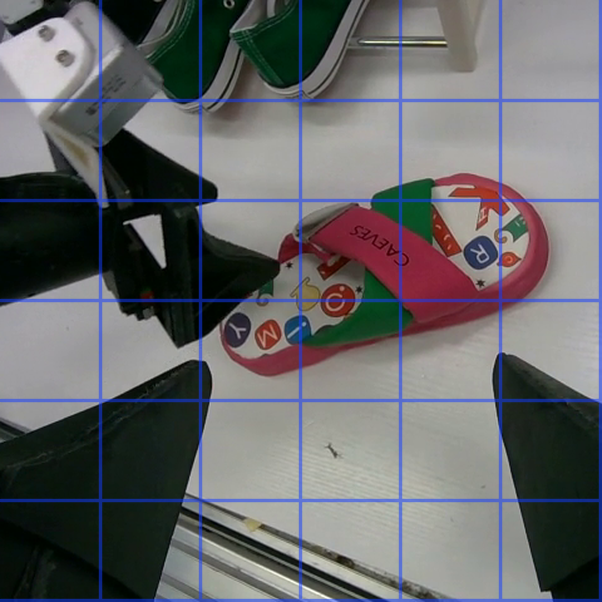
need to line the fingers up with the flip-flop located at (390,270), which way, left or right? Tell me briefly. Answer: The flip-flop located at (390,270)? right.
